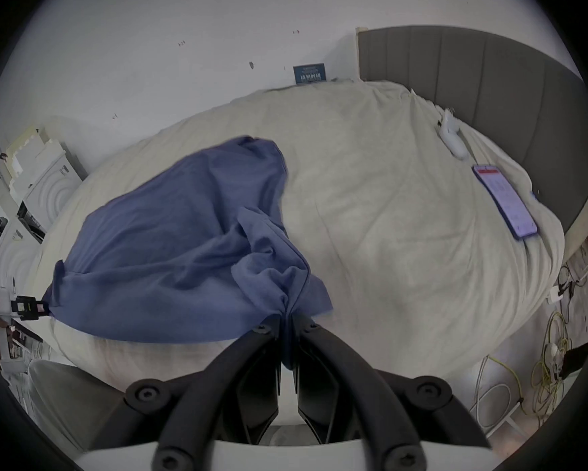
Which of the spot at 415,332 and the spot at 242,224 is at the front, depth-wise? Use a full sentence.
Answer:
Of the spot at 415,332 and the spot at 242,224, nearest the camera position is the spot at 415,332.
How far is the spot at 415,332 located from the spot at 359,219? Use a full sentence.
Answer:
Taking depth into account, the spot at 415,332 and the spot at 359,219 are 5.5 in apart.
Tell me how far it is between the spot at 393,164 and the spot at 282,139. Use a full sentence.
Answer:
From the spot at 393,164 to the spot at 282,139 it is 8.8 in.
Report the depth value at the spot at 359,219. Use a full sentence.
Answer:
The estimated depth of the spot at 359,219 from the camera is 8.6 in.
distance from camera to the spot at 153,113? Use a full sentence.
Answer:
From the lens, the spot at 153,113 is about 31.9 in away.
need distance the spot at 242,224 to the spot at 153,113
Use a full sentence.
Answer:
The distance of the spot at 242,224 from the spot at 153,113 is about 49.3 in.
